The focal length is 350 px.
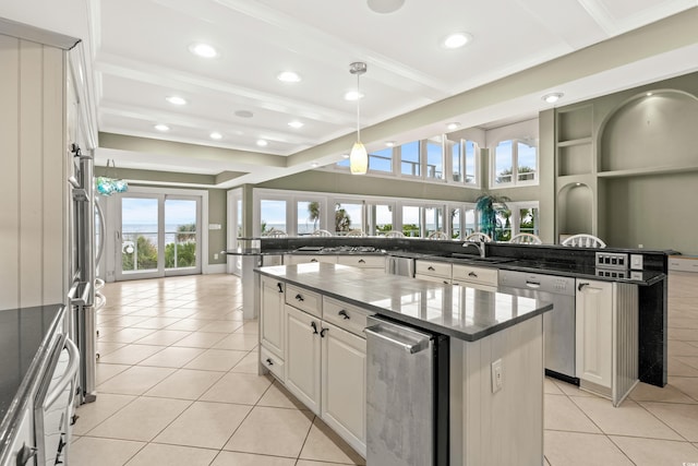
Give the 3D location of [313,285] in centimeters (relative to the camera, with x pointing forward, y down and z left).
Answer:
(219, 32, 22)

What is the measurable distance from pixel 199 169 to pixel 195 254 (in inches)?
89.5

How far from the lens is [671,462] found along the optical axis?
187cm

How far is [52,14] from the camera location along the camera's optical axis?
163 centimetres

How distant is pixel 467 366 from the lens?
1.33 m

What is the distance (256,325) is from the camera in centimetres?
447

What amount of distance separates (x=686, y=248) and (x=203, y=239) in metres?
11.2

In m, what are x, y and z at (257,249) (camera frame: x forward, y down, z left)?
(5.50, 0.25, 1.42)

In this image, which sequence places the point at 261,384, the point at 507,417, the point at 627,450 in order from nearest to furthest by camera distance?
the point at 507,417, the point at 627,450, the point at 261,384

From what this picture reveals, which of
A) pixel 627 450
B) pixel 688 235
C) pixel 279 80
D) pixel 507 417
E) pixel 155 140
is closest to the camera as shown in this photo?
pixel 507 417

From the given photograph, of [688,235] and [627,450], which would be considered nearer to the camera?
[627,450]

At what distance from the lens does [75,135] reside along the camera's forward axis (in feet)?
7.57

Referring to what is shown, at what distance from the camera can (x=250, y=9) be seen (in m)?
2.17

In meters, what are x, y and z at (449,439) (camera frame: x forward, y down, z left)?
(1.37, 0.80, -0.39)

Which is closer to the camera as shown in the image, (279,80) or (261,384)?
(261,384)

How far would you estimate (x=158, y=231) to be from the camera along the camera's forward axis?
8.48 metres

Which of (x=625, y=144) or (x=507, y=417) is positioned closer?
(x=507, y=417)

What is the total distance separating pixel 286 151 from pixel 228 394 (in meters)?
4.50

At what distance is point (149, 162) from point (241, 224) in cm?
270

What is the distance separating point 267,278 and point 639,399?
2.86 meters

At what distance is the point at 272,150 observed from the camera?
6.18 metres

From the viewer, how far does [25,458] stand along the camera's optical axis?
737 millimetres

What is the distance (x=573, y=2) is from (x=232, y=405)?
3.41 meters
